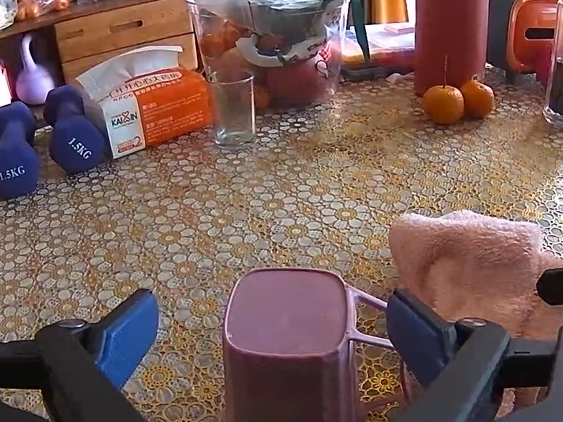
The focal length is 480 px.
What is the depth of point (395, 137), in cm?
53.6
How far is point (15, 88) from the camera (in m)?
1.56
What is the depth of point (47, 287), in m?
0.35
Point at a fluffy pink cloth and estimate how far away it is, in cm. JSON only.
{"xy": [465, 263], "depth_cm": 25.9}
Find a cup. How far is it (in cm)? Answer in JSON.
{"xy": [233, 127], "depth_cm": 54.4}
